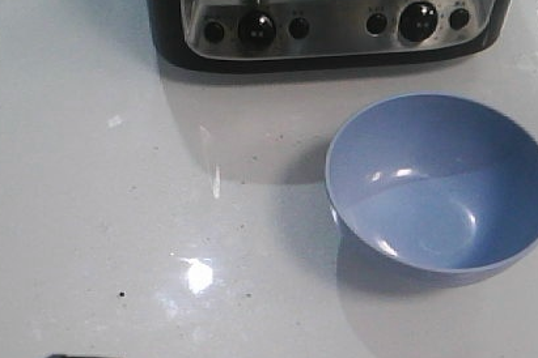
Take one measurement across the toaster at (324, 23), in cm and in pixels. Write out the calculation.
True size ≈ 25.2 cm
Edge pixels: (151, 23), (502, 23)
Size in pixels = 502 - 151 = 351 px
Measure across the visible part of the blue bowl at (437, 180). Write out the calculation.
True size ≈ 13.3 cm
Edge pixels: (347, 121), (535, 246)
Size in pixels = √((535 - 347)² + (246 - 121)²) = 226 px
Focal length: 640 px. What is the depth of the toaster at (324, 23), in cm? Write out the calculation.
Distance = focal length · true size / size in pixels = 640 · 25.2 / 351 = 45.9 cm
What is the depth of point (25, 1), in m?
0.54
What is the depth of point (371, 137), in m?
0.41
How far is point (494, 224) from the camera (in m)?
0.40
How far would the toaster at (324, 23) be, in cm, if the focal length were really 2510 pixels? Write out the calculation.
Distance = focal length · true size / size in pixels = 2510 · 25.2 / 351 = 180.2 cm
